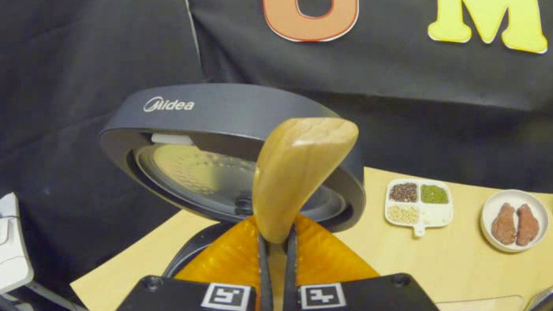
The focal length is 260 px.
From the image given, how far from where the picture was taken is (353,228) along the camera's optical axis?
0.52 meters

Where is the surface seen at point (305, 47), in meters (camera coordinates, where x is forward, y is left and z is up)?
(0.690, -0.089, 0.358)

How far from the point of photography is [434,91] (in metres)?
0.59

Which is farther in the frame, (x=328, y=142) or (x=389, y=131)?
(x=389, y=131)

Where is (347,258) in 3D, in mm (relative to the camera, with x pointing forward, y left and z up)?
(100, -30, -52)

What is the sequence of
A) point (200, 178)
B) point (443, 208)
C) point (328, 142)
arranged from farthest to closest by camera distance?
point (443, 208) > point (200, 178) > point (328, 142)

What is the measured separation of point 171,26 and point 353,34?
0.65m

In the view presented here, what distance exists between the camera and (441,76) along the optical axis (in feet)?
1.84

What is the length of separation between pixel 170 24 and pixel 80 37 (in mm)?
374

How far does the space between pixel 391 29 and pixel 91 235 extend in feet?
4.89

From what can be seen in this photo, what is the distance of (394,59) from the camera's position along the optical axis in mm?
597

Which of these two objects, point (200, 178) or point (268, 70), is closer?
point (200, 178)

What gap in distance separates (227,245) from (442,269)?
0.49m

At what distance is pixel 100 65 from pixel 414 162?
45.49 inches

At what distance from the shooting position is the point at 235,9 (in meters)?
0.71

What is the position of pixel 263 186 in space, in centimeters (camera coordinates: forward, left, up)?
(10.5, 0.5, -1.5)

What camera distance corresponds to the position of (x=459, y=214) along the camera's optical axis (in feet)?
1.58

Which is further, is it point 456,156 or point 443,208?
point 456,156

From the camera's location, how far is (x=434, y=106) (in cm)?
61.0

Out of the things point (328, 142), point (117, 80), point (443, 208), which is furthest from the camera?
point (117, 80)

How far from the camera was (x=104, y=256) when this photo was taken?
98.1 cm

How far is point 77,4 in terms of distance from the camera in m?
0.57

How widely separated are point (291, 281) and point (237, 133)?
0.247 feet
